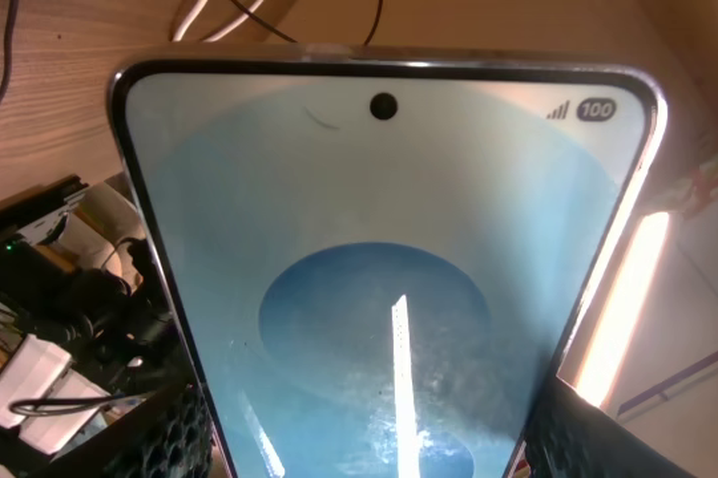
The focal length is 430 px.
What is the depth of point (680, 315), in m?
2.24
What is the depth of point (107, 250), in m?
1.47
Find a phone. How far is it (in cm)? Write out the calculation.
Position in the image: (386, 194)
Opposite edges: (157, 262), (605, 262)
Size in the image = 605 − 157 = 448 px
Physical size ≈ 7.1 cm
Depth = focal length × physical size / size in the image = 430 × 7.1 / 448 = 6.8 cm
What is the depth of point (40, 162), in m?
0.45
